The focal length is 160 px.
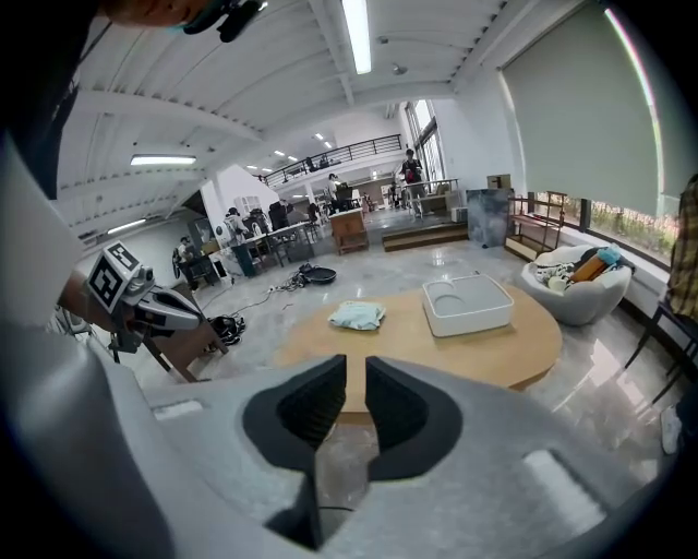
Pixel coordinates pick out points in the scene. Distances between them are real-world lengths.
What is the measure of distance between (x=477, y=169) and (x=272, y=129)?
13.299 feet

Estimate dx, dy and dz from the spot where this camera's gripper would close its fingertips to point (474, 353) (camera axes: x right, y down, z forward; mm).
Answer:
(349, 168, 271)

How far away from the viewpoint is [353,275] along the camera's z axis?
2235mm

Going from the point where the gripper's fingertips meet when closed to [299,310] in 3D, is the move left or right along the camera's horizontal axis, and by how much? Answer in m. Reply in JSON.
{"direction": "left", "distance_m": 0.570}

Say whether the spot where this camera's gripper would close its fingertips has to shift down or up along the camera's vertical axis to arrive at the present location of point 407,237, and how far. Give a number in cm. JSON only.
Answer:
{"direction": "up", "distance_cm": 74.4}

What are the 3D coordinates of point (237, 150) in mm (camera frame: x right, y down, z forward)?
(-2502, -2689, 2620)

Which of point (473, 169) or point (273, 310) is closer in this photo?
point (273, 310)

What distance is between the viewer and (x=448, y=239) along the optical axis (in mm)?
2588

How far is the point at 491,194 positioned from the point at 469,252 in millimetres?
854

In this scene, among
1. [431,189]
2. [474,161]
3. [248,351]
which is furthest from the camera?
[431,189]

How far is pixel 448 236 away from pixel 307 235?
282.2cm

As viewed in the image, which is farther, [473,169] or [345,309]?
[473,169]

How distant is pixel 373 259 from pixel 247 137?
10.626 ft

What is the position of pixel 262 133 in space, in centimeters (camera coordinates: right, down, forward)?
(-186.1, -288.7, 251.3)

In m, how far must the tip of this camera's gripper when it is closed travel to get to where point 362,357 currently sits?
0.426

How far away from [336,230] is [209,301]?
2.876 m

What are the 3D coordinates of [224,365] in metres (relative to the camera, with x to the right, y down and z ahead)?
(-1.112, 0.780, 1.105)

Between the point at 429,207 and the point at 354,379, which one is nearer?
the point at 354,379

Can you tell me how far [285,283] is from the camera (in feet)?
8.262

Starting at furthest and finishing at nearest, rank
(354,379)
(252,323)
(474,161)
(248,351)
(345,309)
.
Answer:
(474,161)
(252,323)
(248,351)
(345,309)
(354,379)

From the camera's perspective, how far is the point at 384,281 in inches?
74.68

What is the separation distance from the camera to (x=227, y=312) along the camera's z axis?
204.3cm

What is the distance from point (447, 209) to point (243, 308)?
4.805m

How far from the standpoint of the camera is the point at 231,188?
12.930 feet

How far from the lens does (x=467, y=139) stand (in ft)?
7.376

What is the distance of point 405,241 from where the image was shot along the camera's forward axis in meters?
2.794

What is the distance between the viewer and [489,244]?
6.463 feet
